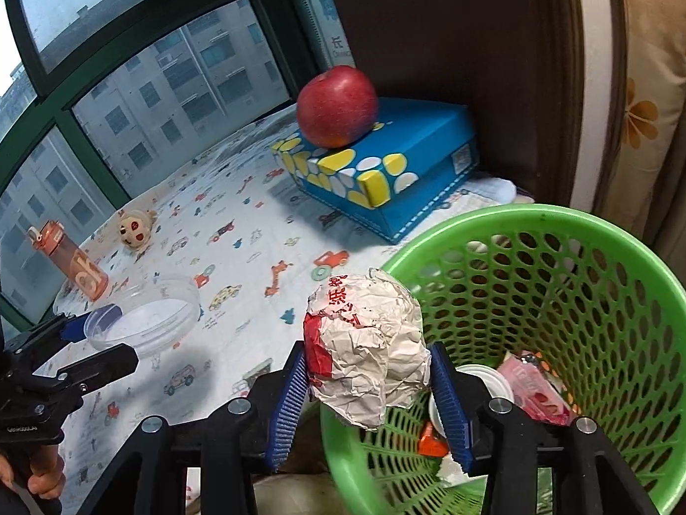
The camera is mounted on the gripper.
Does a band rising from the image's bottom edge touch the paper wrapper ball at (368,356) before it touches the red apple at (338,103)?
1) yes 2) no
1)
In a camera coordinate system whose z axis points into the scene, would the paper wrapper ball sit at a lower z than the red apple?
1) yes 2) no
1)
